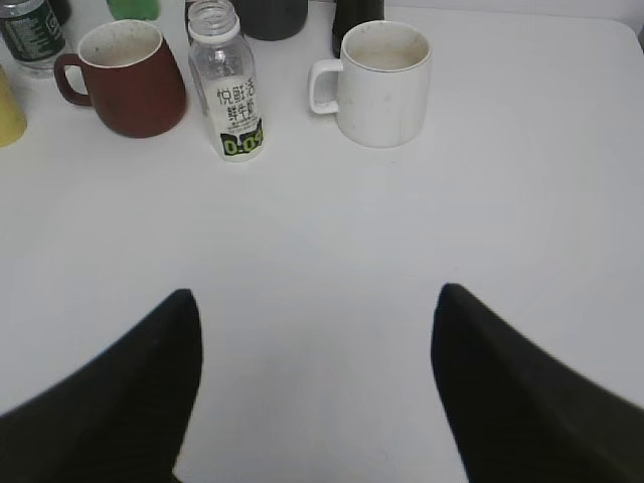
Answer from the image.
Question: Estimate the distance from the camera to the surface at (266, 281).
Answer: 38.9 centimetres

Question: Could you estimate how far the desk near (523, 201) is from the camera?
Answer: 43.4 centimetres

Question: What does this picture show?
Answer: Two dark gripper fingers reach over a white table with mugs, a clear bottle and other items along its far side.

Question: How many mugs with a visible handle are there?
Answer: There are two.

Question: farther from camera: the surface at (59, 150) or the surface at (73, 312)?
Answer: the surface at (59, 150)

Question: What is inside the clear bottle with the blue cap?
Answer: The clear bottle's cap is white, not blue.

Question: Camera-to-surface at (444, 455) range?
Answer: 31.3 centimetres

